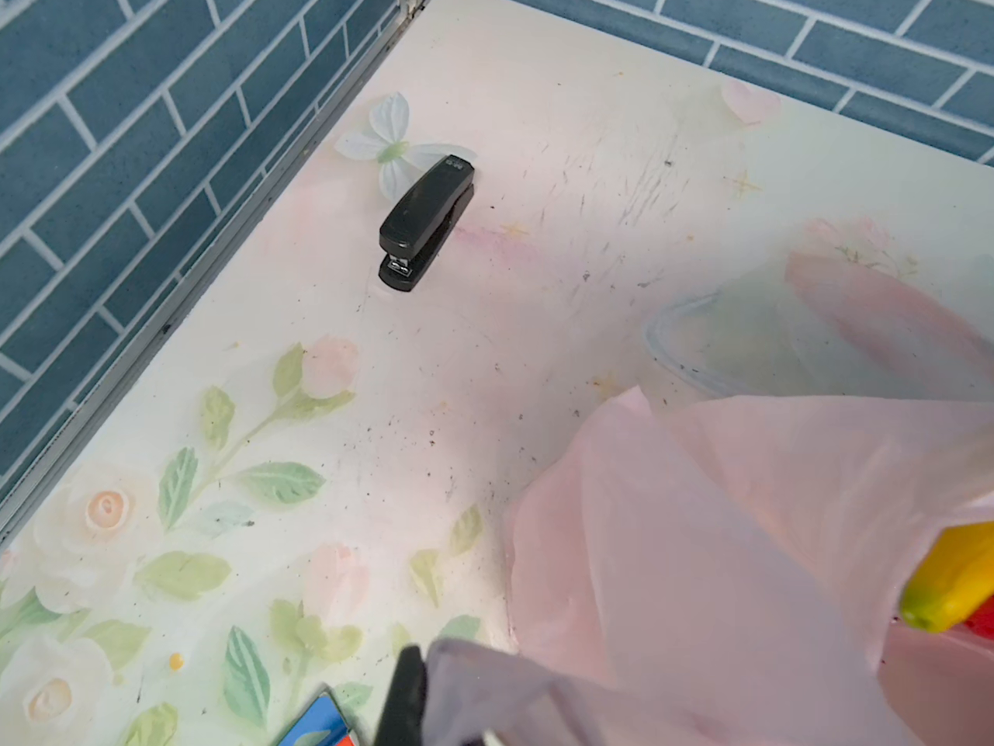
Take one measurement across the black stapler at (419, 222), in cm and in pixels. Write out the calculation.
Real span: about 10.7 cm
Edges: (383, 282), (460, 157)
Span in pixels = sqrt((460 - 383)^2 + (282 - 157)^2) = 147 px
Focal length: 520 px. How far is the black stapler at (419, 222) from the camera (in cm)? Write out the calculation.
Distance from the camera = focal length * real span / span in pixels = 520 * 10.7 / 147 = 37.9 cm
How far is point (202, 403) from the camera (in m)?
0.356
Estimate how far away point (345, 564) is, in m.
0.316
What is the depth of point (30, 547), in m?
0.320
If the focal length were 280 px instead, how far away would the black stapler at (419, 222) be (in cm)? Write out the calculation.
Distance from the camera = focal length * real span / span in pixels = 280 * 10.7 / 147 = 20.4 cm
